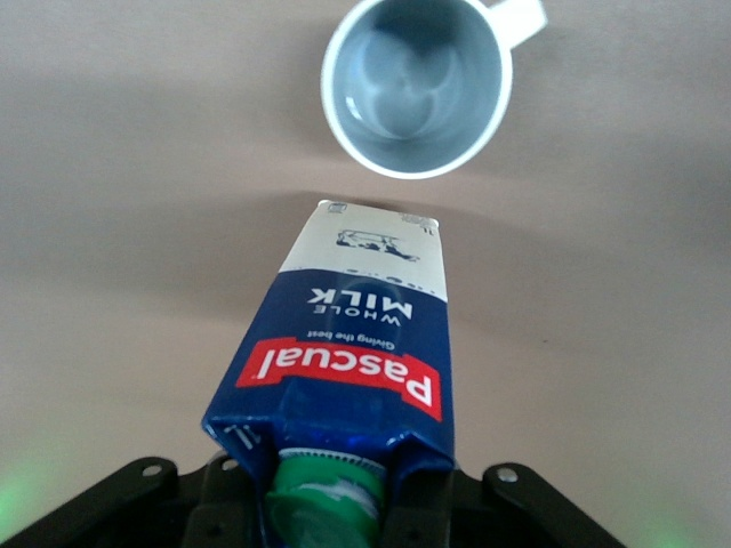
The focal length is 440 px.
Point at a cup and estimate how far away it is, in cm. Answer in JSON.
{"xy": [417, 80], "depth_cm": 27.3}
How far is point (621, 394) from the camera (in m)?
0.377
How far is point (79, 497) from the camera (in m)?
0.102
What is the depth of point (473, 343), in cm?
36.0
